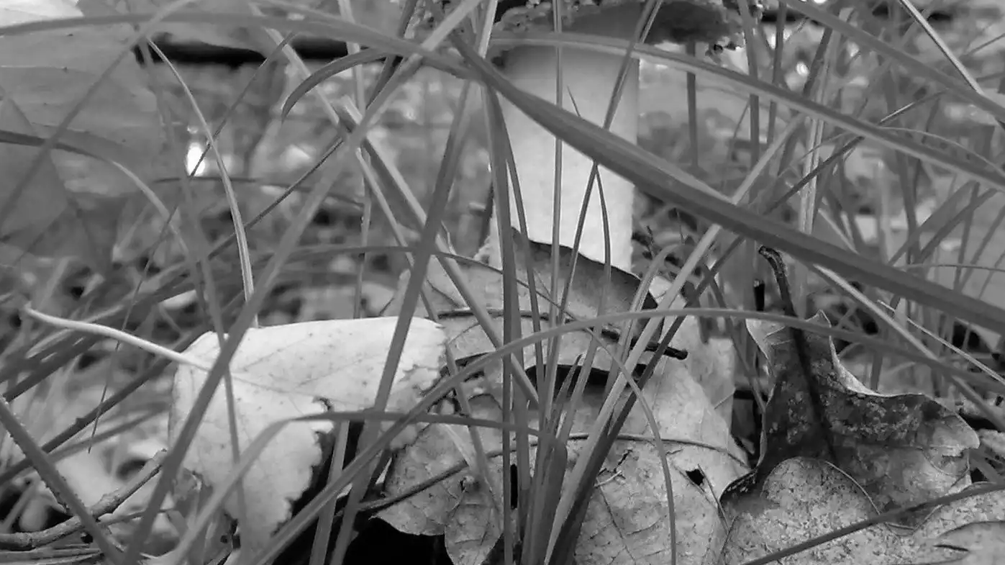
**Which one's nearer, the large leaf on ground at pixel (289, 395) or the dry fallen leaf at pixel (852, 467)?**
The large leaf on ground.

